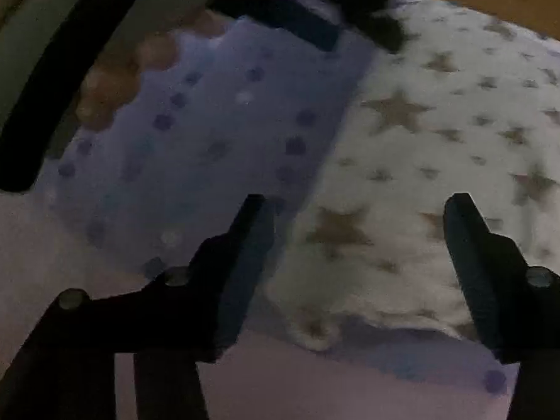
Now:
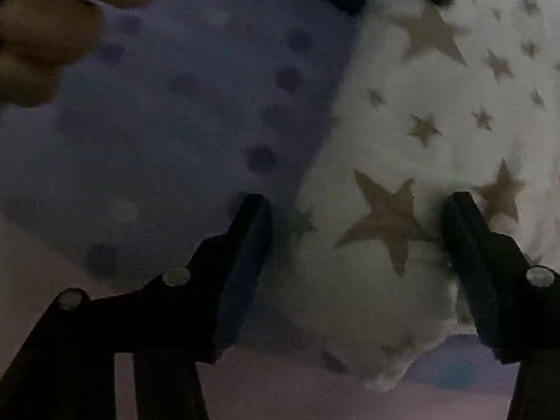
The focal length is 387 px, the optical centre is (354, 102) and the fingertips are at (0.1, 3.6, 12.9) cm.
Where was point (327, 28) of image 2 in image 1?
[328, 110]
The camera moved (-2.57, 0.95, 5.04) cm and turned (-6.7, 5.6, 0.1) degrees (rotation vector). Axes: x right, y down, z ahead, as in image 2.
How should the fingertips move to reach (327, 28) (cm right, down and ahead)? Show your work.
Match in image 1: (328, 110)
Lens distortion: small
Corrected for the turn = (328, 110) rotated by (6.7, -5.6, -0.1) degrees = (289, 65)
Disparity in x = 289 − 327 = -38 px
Pixels from centre = 289 − 354 = -65 px
Depth = (focal length × move right − pixels from centre × move ahead) ÷ disparity = (387 × (-2.57) − (-65) × 5.04) ÷ (-38) = (-994.59 − (-327.6)) ÷ (-38) = -666.99 ÷ (-38) = 17.6 cm
Right of the camera = (x − centre x) × depth ÷ focal length = (327 − 354) × 17.6 ÷ 387 = -1.2 cm
Down from the camera = (y − centre y) × depth ÷ focal length = (28 − 102) × 17.6 ÷ 387 = -3.4 cm
From the fingertips = (right, down, depth) − fingertips = (-1.2, -3.4, 17.6) − (0.1, 3.6, 12.9) = (-1.3, -7.0, 4.7) cm
Between the fingers? no
